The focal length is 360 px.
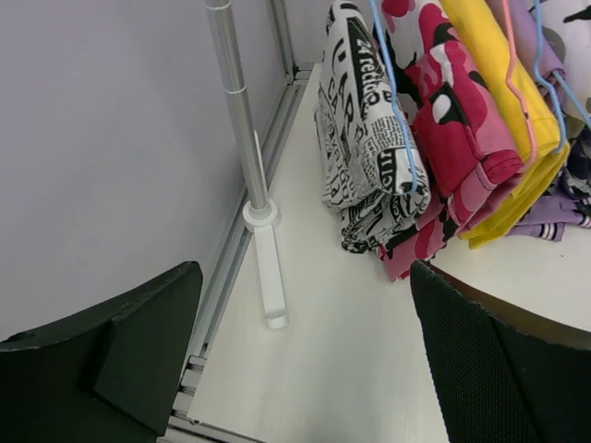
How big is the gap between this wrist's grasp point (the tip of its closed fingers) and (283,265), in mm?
393

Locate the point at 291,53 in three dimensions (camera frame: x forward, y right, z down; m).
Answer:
(0.776, -0.019, -0.365)

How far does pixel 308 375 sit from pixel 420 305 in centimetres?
35.5

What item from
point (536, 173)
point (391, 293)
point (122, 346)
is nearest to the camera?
point (122, 346)

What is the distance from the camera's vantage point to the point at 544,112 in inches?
12.52

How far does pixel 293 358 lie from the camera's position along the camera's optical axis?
18.33 inches

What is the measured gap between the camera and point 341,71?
1.273 feet

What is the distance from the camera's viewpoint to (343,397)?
1.423 ft

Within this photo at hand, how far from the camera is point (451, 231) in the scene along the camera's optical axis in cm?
37.6

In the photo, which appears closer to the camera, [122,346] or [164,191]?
[122,346]

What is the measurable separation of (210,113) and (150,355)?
0.488 meters

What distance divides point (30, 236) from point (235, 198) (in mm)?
379

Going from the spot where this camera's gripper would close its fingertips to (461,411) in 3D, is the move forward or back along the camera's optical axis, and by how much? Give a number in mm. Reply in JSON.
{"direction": "back", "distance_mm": 49}

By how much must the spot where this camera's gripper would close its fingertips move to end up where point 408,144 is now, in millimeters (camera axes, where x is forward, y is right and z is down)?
(170, 95, -88)

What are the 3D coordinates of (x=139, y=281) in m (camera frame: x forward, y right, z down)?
(0.439, -0.196, 0.073)

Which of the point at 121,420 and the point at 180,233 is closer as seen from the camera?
the point at 121,420

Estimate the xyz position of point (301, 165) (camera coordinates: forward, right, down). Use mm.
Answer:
(634, 2, -99)

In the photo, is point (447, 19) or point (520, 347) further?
point (447, 19)

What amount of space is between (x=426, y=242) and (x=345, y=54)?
0.226 metres

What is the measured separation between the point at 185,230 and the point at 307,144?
0.274 metres

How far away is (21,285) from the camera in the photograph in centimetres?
29.3

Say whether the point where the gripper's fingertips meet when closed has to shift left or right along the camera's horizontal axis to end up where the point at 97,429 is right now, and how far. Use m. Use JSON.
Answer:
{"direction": "left", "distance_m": 0.047}

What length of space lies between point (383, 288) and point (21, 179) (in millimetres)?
417

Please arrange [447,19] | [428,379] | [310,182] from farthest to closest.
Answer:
1. [310,182]
2. [428,379]
3. [447,19]

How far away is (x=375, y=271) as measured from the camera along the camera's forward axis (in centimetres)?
51.2

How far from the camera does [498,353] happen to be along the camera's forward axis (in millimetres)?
81

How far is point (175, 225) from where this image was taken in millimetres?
496
